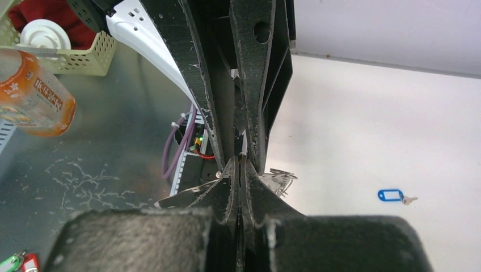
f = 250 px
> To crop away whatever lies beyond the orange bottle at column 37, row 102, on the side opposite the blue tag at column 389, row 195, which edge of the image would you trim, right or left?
Left.
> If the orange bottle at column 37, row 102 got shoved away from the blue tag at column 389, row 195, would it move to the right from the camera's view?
No.
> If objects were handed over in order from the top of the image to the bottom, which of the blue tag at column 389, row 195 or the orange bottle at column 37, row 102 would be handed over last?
The blue tag.
